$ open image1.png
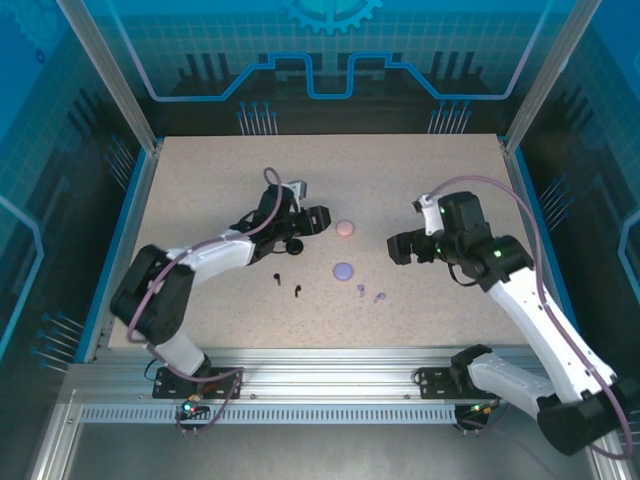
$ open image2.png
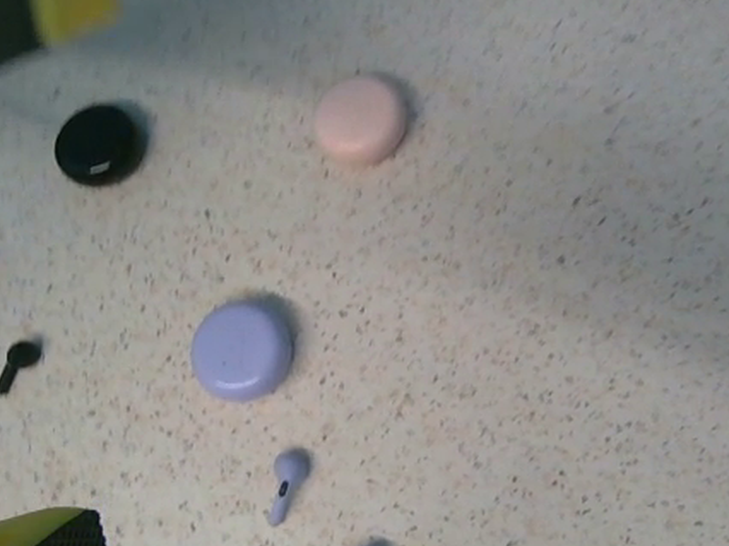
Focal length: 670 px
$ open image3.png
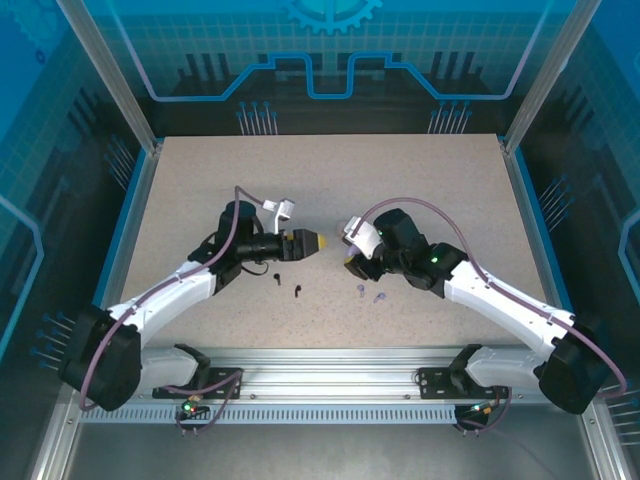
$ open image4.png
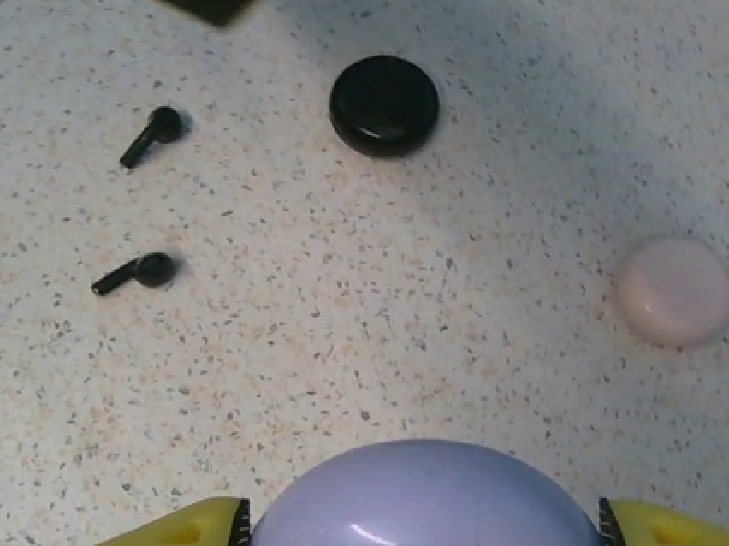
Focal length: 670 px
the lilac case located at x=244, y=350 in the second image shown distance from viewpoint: 318 millimeters
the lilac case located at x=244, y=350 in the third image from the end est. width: 50 millimeters
